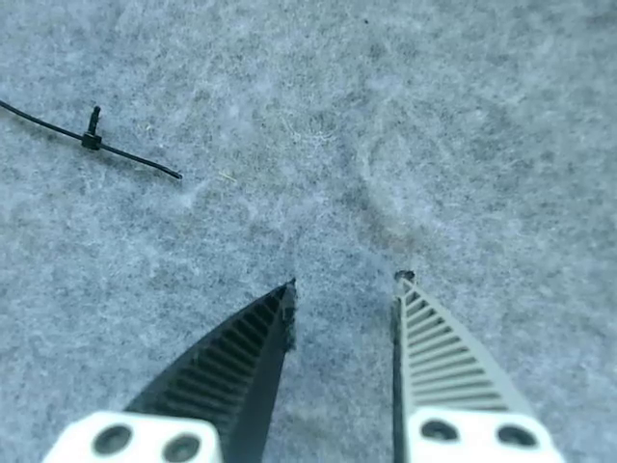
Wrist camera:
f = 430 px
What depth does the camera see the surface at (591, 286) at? 14 centimetres
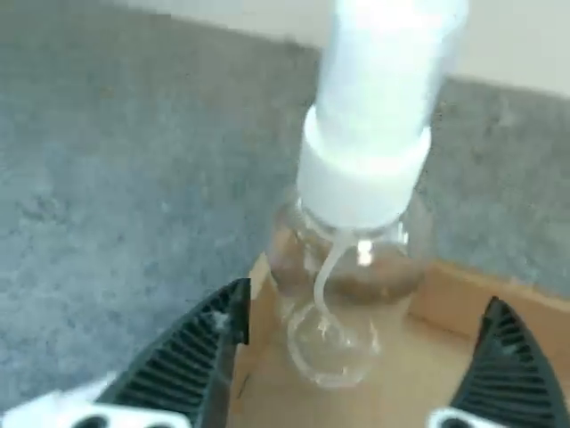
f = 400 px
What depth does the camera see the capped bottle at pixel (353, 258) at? 9 centimetres
